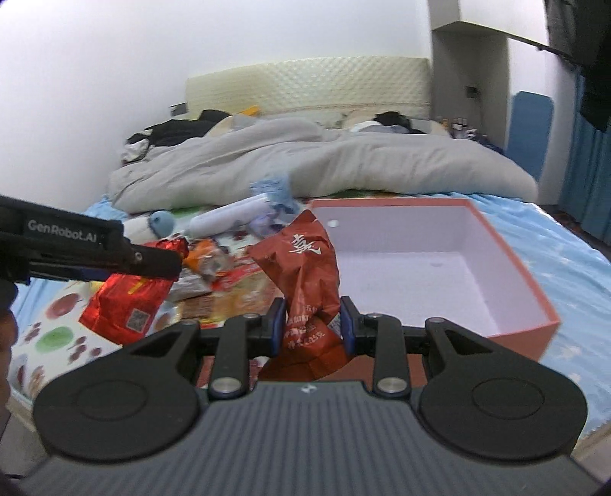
In the real scene, the spot at <437, 285> and the spot at <347, 328> are separated by 0.409m, point to point.
From where the picture was taken, the spot at <134, 129> is about 1.839m away.
Between the spot at <199, 163> and the spot at <437, 285>, the one closer to the camera is the spot at <437, 285>.
From where the picture was taken, the spot at <343, 293> is about 0.465m away.
In the comparison between the spot at <347, 328> and the spot at <481, 68>, the closer to the camera is the spot at <347, 328>.
From the spot at <343, 293> to the spot at <134, 129> it is 2.217m.
